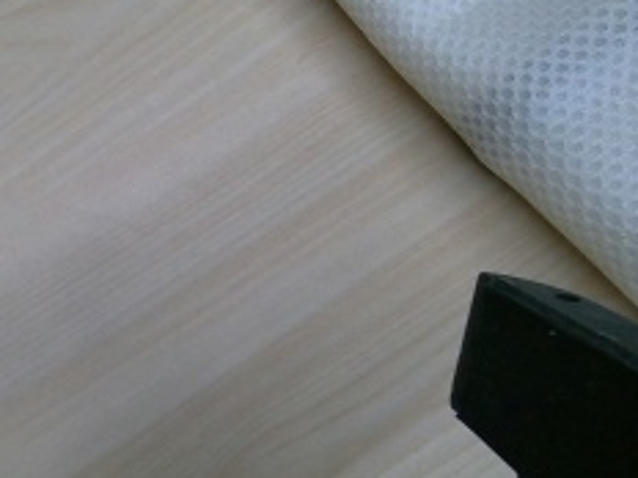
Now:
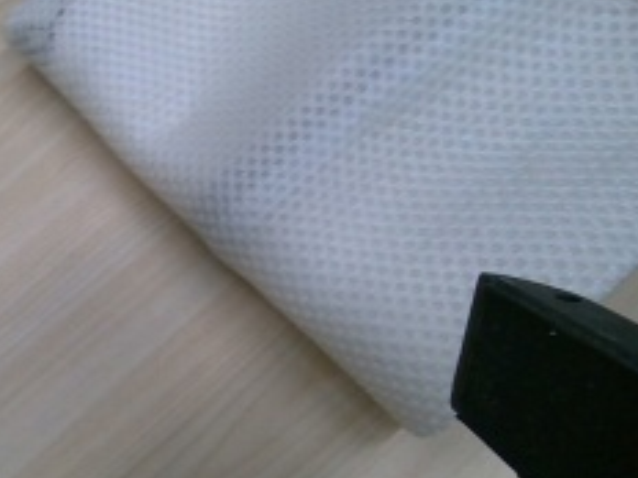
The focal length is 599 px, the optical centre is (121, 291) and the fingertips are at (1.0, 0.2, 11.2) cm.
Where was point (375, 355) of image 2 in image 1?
out of view
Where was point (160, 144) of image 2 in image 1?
[439, 32]
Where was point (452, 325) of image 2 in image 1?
out of view
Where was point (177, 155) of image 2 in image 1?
[458, 45]
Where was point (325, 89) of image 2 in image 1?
out of view
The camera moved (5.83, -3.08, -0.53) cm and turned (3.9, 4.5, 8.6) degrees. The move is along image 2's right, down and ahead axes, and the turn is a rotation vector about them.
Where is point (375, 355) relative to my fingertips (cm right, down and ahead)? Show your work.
Match in image 1: out of view, so can't triangulate
Depth ≈ 16.9 cm
Right of the camera = (x − centre x) × depth ÷ focal length = (375 − 121) × 16.9 ÷ 599 = 7.2 cm
Down from the camera = (y − centre y) × depth ÷ focal length = (355 − 291) × 16.9 ÷ 599 = 1.8 cm
Offset = (right, down, depth) − fingertips = (7.2, 1.8, 16.9) − (1.0, 0.2, 11.2) = (6.2, 1.6, 5.7) cm
Between the fingers? no
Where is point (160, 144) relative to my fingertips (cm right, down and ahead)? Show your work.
Match in image 1: (439, 32)
Lens distortion: small
With the camera's turn undone = (439, 32) rotated by (-3.9, -4.5, -8.6) degrees = (337, 49)
Shift in x = 337 − 160 = 177 px
Pixels from centre = 337 − 121 = 216 px
Depth = (focal length × move right − pixels from centre × move ahead) ÷ shift = (599 × 5.83 − 216 × (-0.53)) ÷ 177 = (3492.17 − (-114.48)) ÷ 177 = 3606.65 ÷ 177 = 20.4 cm
Right of the camera = (x − centre x) × depth ÷ focal length = (160 − 121) × 20.4 ÷ 599 = 1.3 cm
Down from the camera = (y − centre y) × depth ÷ focal length = (144 − 291) × 20.4 ÷ 599 = -5.0 cm
Offset = (right, down, depth) − fingertips = (1.3, -5.0, 20.4) − (1.0, 0.2, 11.2) = (0.3, -5.2, 9.2) cm
Between the fingers? no
